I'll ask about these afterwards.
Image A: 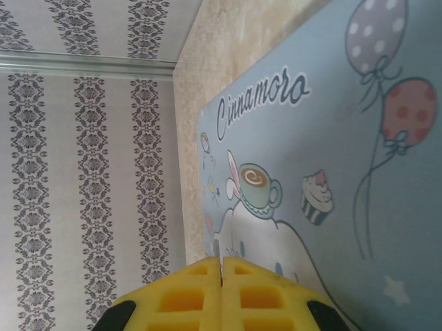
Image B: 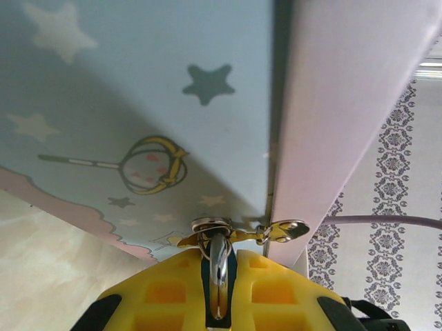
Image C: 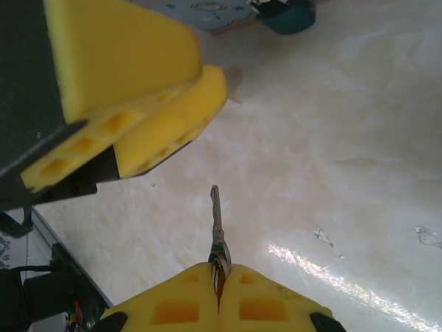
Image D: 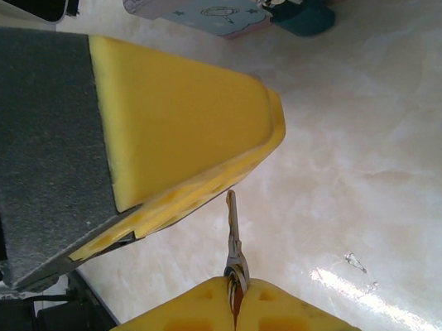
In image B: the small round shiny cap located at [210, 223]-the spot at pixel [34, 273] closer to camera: small round shiny cap located at [210, 223]
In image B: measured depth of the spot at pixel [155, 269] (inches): 3.0
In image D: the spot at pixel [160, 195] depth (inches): 2.5
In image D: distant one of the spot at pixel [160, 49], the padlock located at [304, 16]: spot at pixel [160, 49]
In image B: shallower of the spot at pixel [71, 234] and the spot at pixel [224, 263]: spot at pixel [224, 263]
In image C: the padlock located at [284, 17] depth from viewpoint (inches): 6.3
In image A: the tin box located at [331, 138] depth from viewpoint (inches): 2.8
